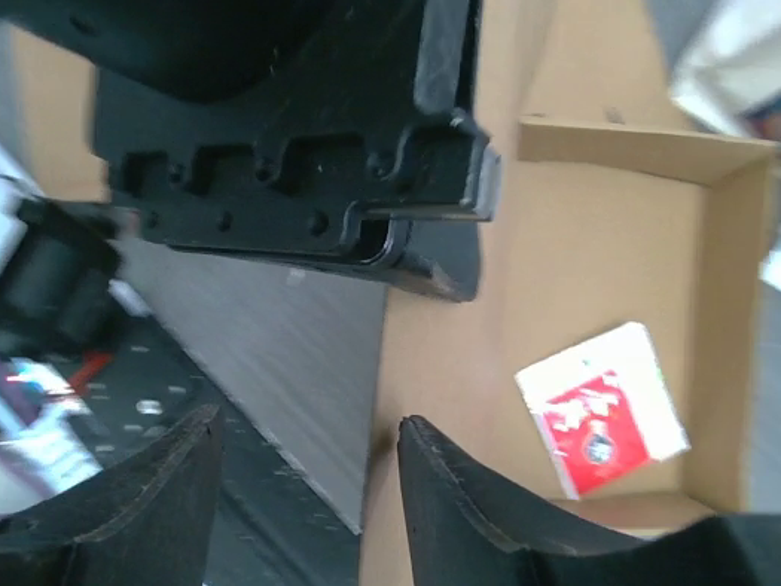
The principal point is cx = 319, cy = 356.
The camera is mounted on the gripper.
(1) How many centimetres is the red-and-white packet from the camera along each axis? The axes are x right, y down, z forward; give signed x, y, z.
Solution: (20.6, 3.4, 42.5)
